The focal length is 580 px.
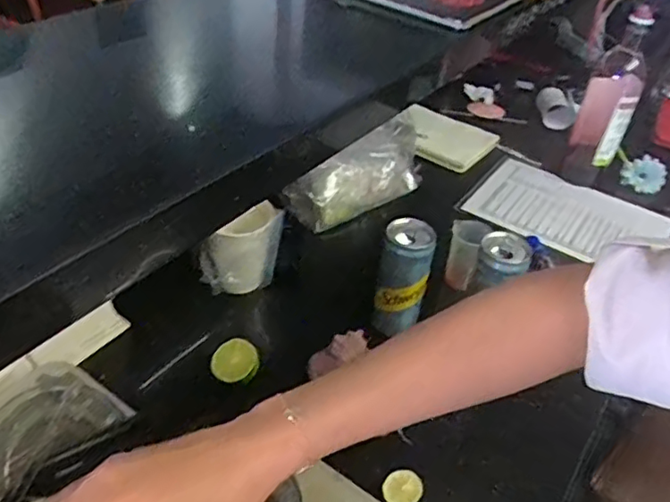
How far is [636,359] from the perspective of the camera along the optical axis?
0.29 m

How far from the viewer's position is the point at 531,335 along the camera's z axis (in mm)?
359

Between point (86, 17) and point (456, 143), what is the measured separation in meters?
1.69

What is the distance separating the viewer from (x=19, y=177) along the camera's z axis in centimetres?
235.9

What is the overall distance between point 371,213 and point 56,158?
6.397ft

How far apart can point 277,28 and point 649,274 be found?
274.7 cm

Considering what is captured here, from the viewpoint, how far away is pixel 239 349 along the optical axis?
0.63m

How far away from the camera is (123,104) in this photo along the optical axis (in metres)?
2.40

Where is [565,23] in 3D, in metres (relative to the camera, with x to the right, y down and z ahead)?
(0.443, -0.437, 1.120)

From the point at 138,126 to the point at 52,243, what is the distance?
62.5cm

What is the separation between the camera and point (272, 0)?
2681 millimetres

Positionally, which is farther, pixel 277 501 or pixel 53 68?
pixel 53 68

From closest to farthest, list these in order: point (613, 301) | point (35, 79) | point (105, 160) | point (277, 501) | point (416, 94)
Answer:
point (613, 301) < point (277, 501) < point (416, 94) < point (35, 79) < point (105, 160)

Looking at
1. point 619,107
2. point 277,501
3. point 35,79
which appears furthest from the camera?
point 35,79

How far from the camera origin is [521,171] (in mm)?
978

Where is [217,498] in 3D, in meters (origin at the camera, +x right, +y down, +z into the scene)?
(-0.060, 0.127, 0.300)

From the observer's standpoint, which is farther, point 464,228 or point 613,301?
point 464,228

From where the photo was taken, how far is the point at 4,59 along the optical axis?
209.5 centimetres

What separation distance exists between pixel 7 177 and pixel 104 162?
0.37 meters

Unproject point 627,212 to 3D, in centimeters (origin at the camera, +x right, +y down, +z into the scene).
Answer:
(48.8, -6.5, 97.3)

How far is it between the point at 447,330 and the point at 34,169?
243.6 centimetres

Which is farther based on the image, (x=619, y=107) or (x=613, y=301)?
(x=619, y=107)

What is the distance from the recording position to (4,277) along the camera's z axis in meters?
2.48
